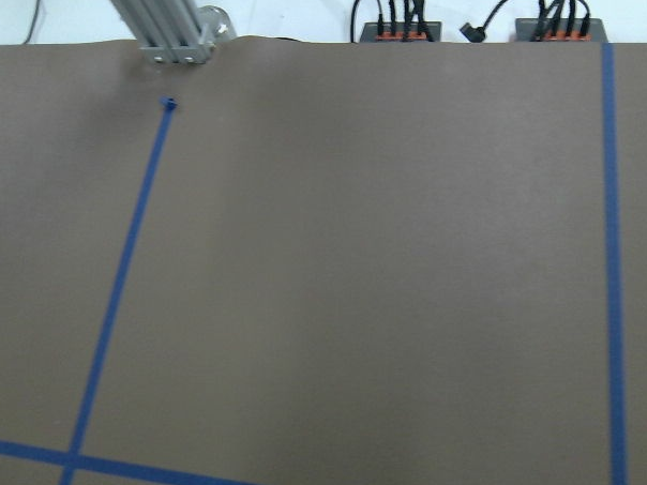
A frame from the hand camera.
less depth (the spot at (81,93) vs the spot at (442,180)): spot at (442,180)
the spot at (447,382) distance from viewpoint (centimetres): 36.1
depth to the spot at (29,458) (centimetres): 38.9
